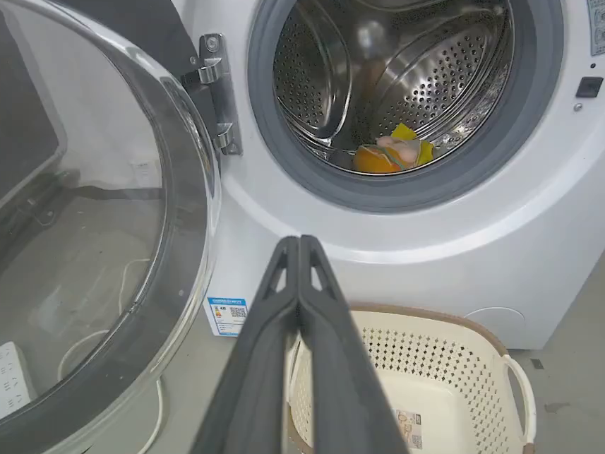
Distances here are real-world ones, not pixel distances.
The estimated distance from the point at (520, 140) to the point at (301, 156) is 0.268m.
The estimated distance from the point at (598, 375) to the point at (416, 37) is 0.715m.
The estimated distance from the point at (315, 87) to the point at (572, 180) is 0.521m.
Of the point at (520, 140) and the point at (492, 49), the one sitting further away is the point at (492, 49).
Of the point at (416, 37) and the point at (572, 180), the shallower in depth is the point at (572, 180).
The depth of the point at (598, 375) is 0.587m.
